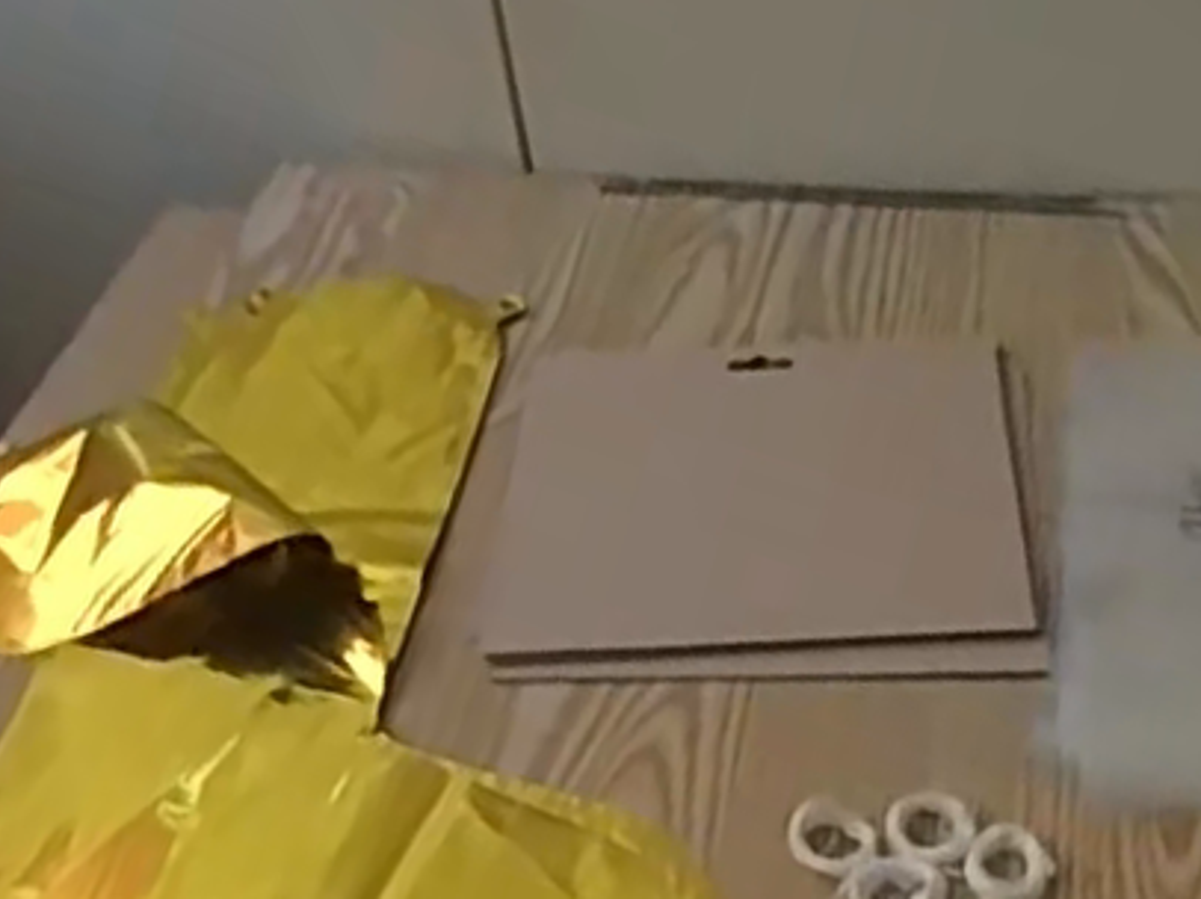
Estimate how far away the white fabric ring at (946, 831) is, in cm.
54.7
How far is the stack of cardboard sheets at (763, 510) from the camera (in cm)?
67.2
